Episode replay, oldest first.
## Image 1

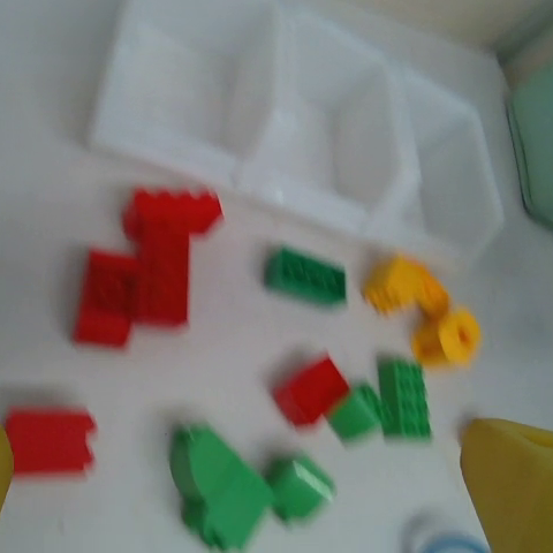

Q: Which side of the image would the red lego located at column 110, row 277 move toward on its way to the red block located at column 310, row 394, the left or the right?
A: Right.
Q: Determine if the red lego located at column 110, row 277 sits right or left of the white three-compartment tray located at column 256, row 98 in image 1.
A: Left.
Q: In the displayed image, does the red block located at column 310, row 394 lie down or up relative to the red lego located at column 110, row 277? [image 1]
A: Down.
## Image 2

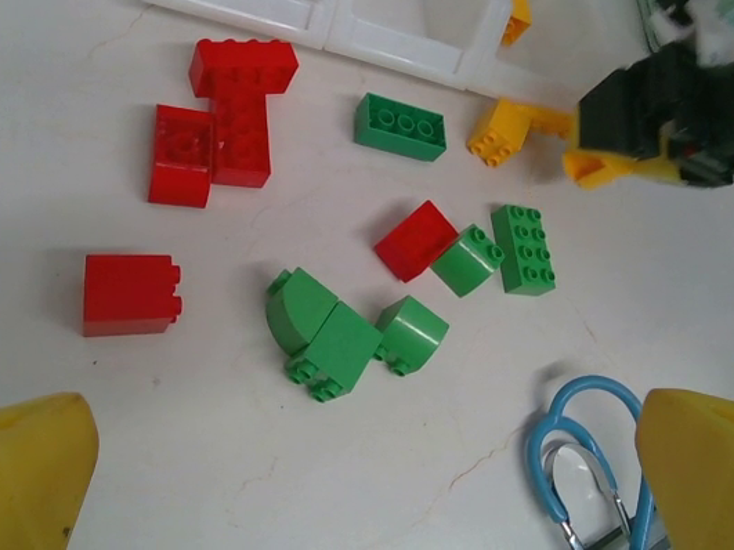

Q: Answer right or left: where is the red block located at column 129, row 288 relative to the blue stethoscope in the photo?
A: Left.
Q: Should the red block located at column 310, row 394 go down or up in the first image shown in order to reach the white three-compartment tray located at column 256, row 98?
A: Up.
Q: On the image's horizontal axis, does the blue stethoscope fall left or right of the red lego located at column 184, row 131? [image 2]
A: Right.
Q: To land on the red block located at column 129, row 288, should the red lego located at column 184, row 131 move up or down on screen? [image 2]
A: Down.
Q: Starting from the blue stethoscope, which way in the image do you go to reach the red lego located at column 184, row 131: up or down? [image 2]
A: Up.
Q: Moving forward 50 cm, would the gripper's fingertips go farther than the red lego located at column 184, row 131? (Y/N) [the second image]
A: Y.
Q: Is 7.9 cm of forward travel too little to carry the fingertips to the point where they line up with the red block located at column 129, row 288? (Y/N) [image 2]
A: Y.
